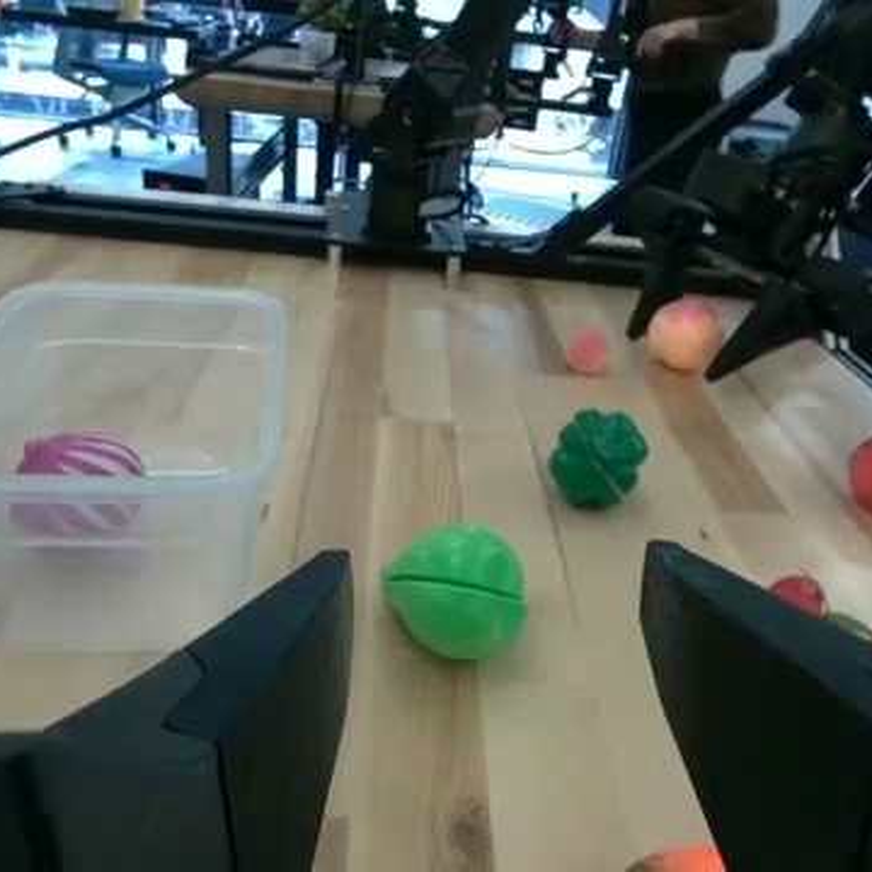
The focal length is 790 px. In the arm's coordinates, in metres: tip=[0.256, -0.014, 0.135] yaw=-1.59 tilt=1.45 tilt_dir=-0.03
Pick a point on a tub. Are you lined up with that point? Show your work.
Tub: at (83, 449)
Where the gripper would land if lowered vertically: below the picture
Gap right in the picture ~ -0.131 m
Gap up in the picture ~ 0.179 m
Picture right, in the arm's axes = (cos(yaw), sin(yaw)) = (cos(-1.59), sin(-1.59)) = (-0.019, -1.000)
Picture up, in the arm's axes = (-sin(yaw), cos(yaw)) = (1.000, -0.019)
Move = gap right * picture right + gap up * picture up = -0.131 * (-0.019, -1.000) + 0.179 * (1.000, -0.019) = (0.181, 0.128) m
Target = tip + move = (0.256, -0.014) + (0.181, 0.128) = (0.437, 0.114) m
Length of the move = sqrt(0.181**2 + 0.128**2) = 0.222 m
Lined up (within 0.02 m)? 0.222 >= 0.02, so no
